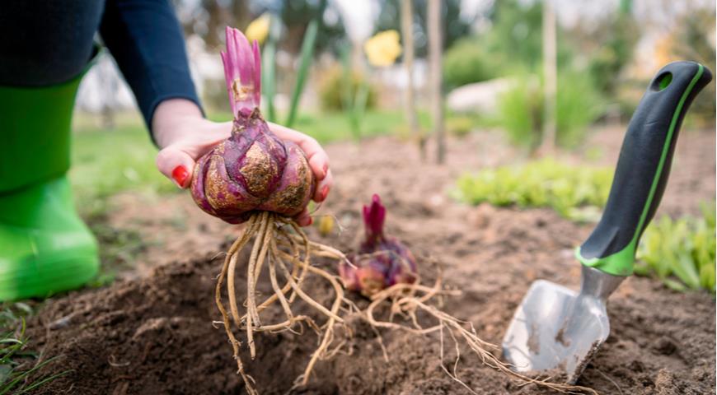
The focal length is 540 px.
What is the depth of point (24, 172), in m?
0.509
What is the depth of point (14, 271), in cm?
46.5
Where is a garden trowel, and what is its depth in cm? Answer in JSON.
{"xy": [611, 242], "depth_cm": 37.1}
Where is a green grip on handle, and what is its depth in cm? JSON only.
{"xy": [643, 167], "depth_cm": 35.2}
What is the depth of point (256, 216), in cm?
35.8
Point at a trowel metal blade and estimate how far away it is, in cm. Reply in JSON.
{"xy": [555, 330], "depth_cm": 39.9}
